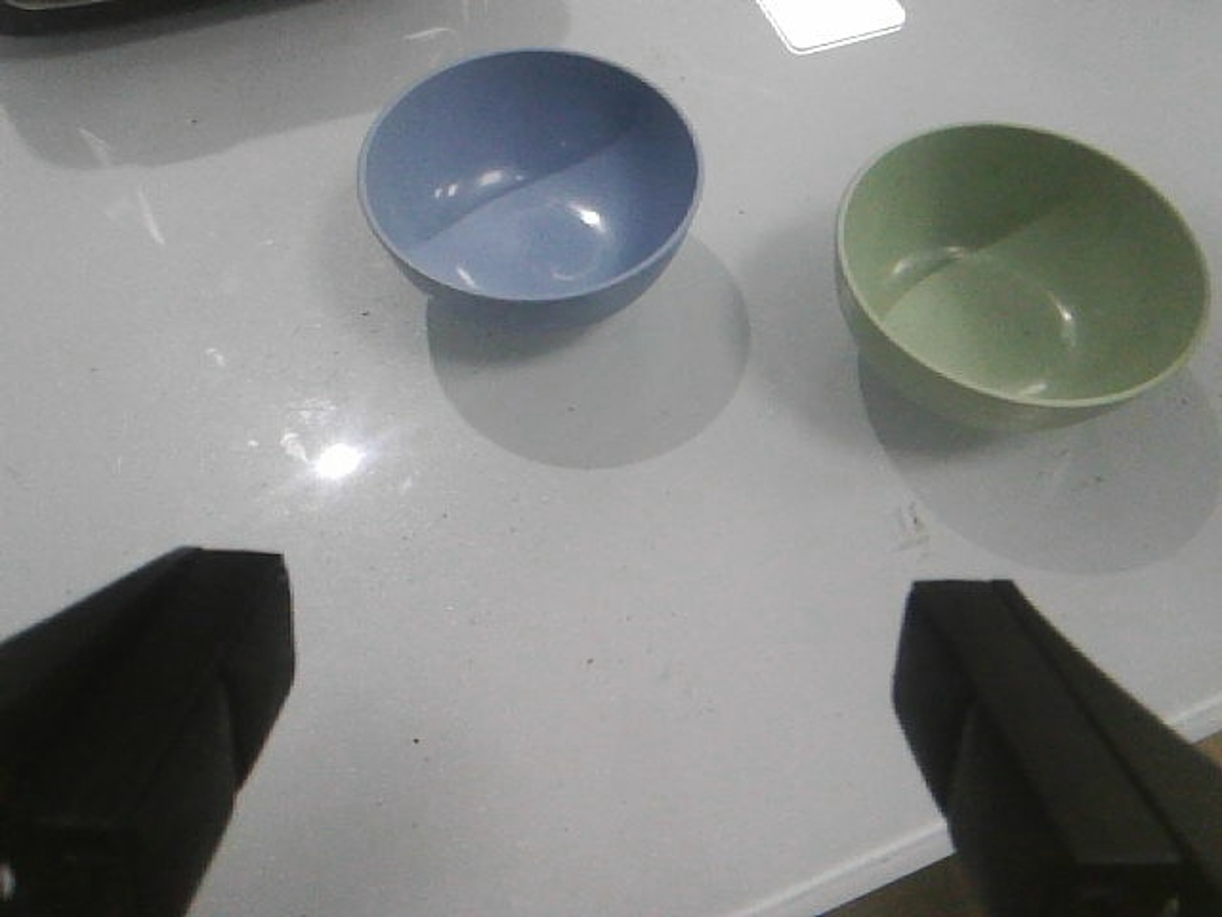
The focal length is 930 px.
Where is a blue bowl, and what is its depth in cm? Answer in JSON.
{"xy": [531, 176], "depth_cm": 42.8}
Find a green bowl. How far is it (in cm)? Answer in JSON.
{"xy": [1024, 285], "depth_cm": 40.2}
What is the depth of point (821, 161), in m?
0.449
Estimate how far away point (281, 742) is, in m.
0.310
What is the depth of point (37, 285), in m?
0.404
